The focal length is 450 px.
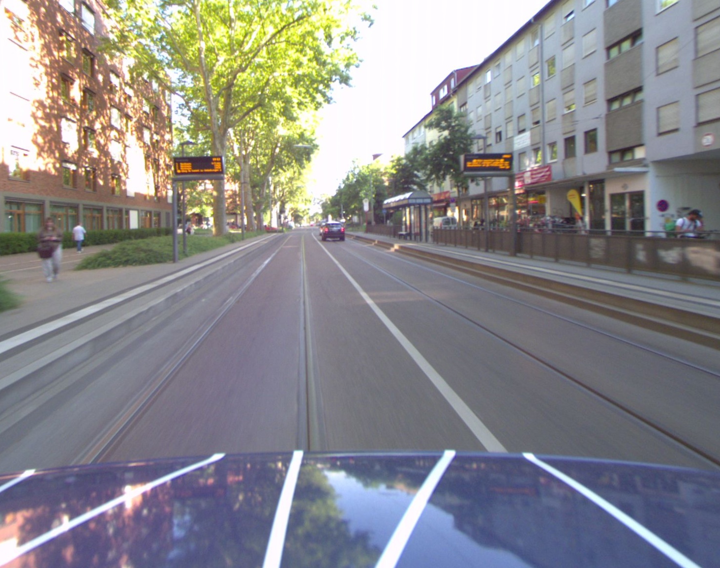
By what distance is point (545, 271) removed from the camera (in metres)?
12.2

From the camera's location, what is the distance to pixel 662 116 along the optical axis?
21618mm

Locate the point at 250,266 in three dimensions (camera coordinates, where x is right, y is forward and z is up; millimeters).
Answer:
(-4289, 16607, 702)

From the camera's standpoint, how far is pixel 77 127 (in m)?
29.0

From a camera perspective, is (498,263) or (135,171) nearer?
(498,263)

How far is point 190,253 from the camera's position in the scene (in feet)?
57.7

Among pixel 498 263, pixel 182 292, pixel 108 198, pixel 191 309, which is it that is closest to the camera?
pixel 191 309

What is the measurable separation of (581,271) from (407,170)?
40195 millimetres

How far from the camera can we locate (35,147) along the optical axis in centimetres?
2409

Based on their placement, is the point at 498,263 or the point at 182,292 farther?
the point at 498,263

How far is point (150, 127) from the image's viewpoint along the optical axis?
43784 mm

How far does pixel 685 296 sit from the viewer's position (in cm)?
864

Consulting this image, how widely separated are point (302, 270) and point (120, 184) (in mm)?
30477

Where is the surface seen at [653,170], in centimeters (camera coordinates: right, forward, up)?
(1340, 2256, 547)

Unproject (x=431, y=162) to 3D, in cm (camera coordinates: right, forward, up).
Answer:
(514, 3469, 949)

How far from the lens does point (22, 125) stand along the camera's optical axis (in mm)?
22739

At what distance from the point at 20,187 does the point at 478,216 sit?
121 ft

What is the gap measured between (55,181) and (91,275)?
19.3 meters

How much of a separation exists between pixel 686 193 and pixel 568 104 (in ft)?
29.3

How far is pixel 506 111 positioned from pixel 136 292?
34.8m

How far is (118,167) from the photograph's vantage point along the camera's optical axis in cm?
3649

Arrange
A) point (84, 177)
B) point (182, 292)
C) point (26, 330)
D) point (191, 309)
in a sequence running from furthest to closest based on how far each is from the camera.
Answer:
point (84, 177), point (182, 292), point (191, 309), point (26, 330)

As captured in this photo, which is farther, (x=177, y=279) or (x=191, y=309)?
(x=177, y=279)
